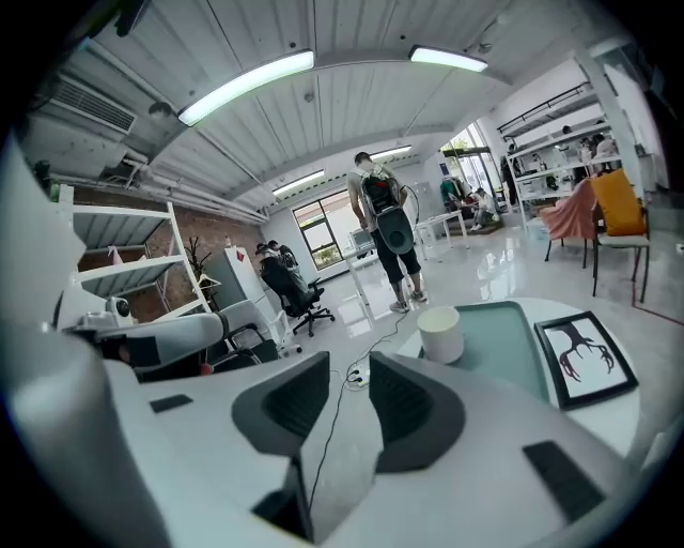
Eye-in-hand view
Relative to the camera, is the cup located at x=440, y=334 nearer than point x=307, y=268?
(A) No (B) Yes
B
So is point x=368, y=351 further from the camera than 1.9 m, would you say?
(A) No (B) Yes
A
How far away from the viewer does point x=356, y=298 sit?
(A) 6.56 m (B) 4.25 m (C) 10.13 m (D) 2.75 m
D
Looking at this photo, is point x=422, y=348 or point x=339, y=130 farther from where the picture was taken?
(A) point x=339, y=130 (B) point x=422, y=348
A
